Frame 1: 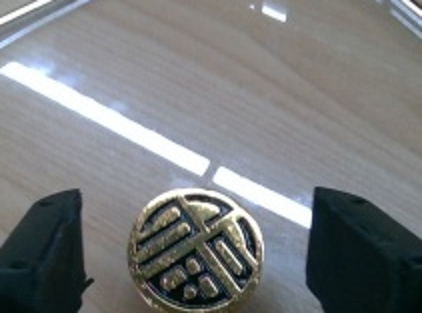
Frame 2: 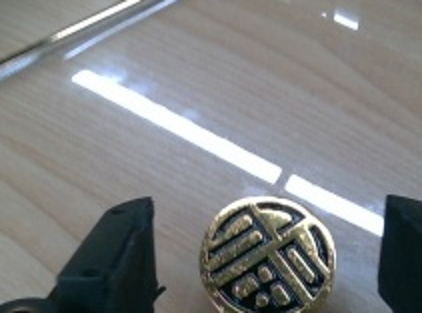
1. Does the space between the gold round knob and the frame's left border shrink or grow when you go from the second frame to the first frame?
Shrink
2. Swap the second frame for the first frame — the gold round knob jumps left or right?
Left
